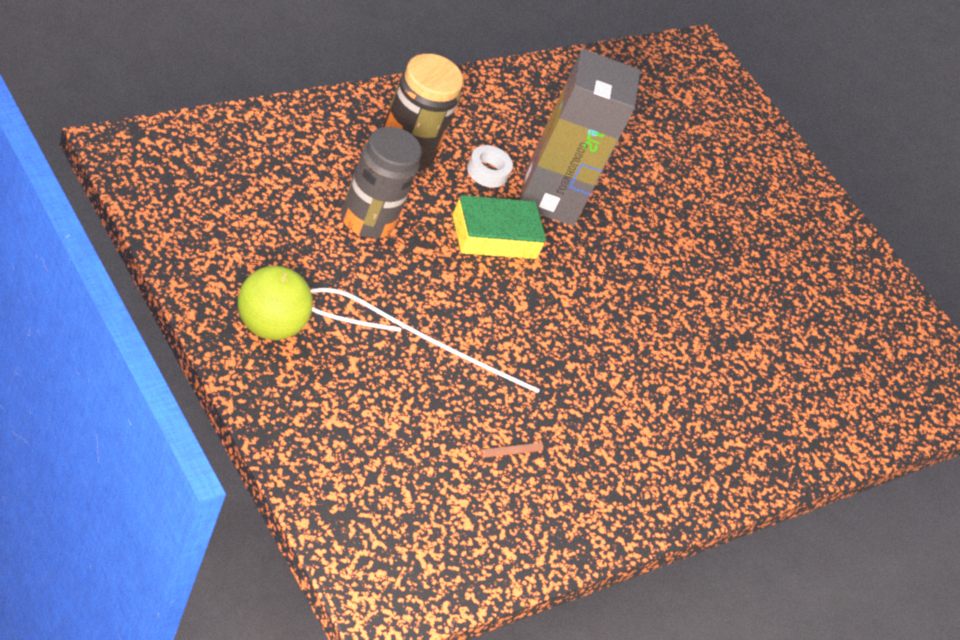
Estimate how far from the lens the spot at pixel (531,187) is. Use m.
2.08
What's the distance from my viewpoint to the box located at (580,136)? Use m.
2.02
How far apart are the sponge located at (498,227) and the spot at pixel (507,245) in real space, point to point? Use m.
0.02
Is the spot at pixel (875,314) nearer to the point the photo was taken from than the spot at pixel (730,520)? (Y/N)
N
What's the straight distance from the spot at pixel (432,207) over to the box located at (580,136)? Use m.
0.19
